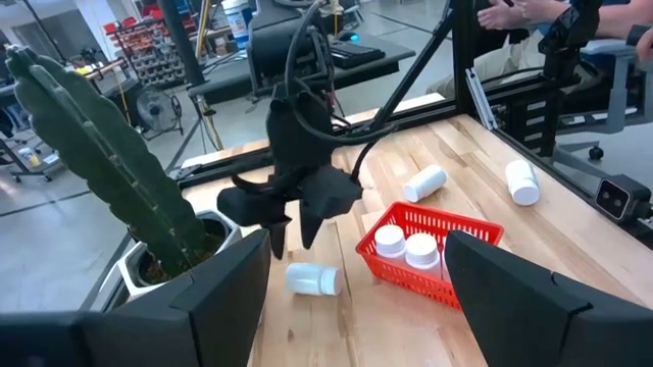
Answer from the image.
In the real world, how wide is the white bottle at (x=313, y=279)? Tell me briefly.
The white bottle at (x=313, y=279): about 3.7 centimeters.
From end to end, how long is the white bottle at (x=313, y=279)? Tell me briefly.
7.3 centimeters, roughly.
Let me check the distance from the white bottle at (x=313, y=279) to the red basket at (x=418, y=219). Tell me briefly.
Roughly 15.9 centimeters in a straight line.
